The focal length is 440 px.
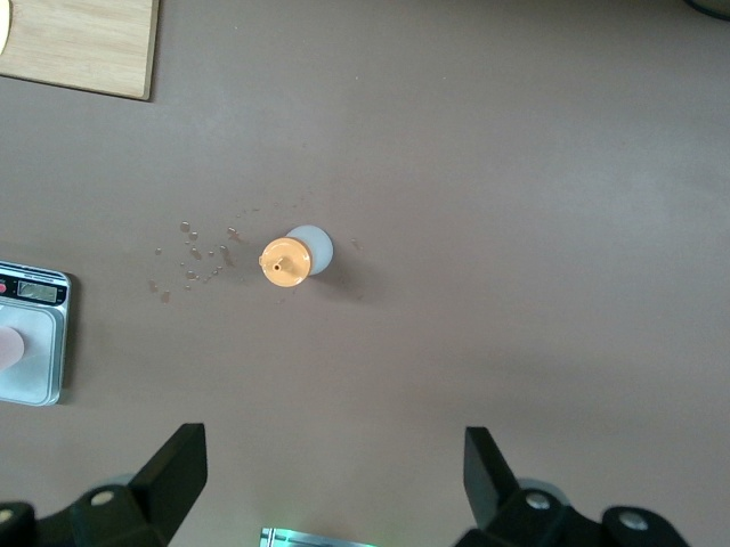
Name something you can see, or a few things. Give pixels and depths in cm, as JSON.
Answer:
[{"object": "bottle", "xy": [298, 259], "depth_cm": 47.3}]

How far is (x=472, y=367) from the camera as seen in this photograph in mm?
651

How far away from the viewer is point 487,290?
63.5 cm

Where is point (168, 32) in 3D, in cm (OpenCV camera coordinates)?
(-27.1, -33.0, 59.3)

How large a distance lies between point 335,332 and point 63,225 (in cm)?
42.4

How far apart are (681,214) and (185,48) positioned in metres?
0.726

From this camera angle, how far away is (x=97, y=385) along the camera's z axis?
0.665 metres

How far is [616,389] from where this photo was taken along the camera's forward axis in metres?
0.652

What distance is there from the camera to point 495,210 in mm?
619

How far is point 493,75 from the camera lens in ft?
1.948

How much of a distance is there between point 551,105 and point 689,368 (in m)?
0.436

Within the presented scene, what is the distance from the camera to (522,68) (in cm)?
59.2

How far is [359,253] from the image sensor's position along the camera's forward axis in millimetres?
630

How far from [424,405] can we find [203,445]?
0.541 meters

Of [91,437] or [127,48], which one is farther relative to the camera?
[91,437]

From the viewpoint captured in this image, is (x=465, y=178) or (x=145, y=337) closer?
(x=465, y=178)

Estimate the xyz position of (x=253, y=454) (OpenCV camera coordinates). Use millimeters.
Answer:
(-176, 275, 676)
